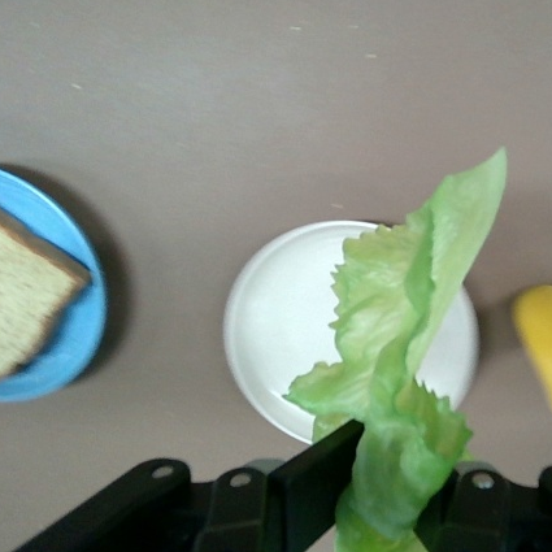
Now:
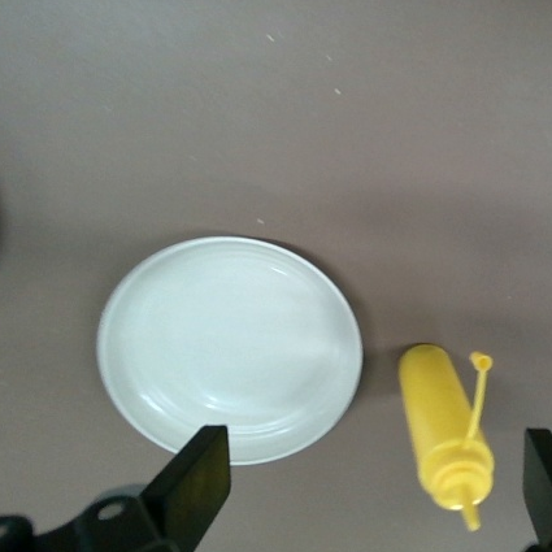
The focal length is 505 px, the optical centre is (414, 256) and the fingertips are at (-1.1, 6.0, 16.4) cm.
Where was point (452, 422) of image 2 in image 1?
out of view
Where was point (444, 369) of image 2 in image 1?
out of view
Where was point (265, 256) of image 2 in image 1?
[354, 235]
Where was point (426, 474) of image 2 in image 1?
out of view
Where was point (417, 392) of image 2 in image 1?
[534, 331]
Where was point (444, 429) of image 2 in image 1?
out of view
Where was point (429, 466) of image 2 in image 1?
out of view
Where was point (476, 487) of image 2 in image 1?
out of view
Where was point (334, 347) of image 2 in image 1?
[443, 315]
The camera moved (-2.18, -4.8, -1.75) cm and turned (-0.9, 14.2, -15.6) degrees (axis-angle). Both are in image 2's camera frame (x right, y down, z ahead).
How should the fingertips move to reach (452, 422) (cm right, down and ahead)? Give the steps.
Same point in image 1: out of view, so can't triangulate
Depth ~ 33.5 cm
Right of the camera = (x - centre x) * depth / focal length = (452 - 414) * 33.5 / 505 = 2.5 cm
Down from the camera = (y - centre y) * depth / focal length = (422 - 256) * 33.5 / 505 = 11.0 cm
Offset = (right, down, depth) - fingertips = (2.5, 11.0, 33.5) - (-1.1, 6.0, 16.4) = (3.6, 5.0, 17.1) cm
Between the fingers? no
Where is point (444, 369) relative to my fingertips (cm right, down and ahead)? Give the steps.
Same point in image 1: out of view, so can't triangulate
Depth ~ 40.6 cm
Right of the camera = (x - centre x) * depth / focal length = (444 - 414) * 40.6 / 505 = 2.4 cm
Down from the camera = (y - centre y) * depth / focal length = (369 - 256) * 40.6 / 505 = 9.1 cm
Offset = (right, down, depth) - fingertips = (2.4, 9.1, 40.6) - (-1.1, 6.0, 16.4) = (3.5, 3.1, 24.2) cm
Between the fingers? no
